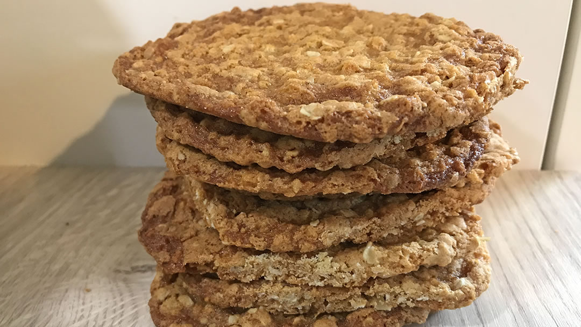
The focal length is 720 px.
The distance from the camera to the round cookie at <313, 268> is 171 mm.
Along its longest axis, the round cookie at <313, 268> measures 80 mm.
